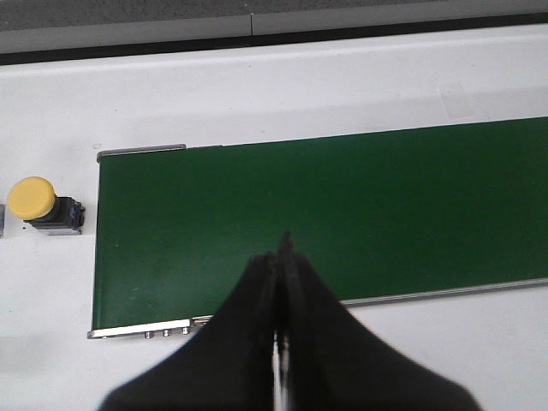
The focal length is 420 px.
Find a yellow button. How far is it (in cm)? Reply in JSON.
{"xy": [31, 199], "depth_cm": 35.4}
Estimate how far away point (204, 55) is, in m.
0.504
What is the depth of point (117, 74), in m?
0.490
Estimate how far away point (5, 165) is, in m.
0.444
